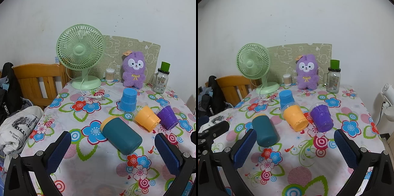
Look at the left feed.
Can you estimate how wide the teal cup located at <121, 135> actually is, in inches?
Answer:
2.6
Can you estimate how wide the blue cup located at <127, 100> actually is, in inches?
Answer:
2.3
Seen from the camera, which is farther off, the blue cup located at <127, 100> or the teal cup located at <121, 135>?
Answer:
blue cup
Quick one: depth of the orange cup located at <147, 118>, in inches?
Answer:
11.8
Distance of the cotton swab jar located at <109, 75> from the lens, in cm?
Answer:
59.5
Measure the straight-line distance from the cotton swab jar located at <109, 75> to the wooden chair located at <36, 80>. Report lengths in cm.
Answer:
57.5
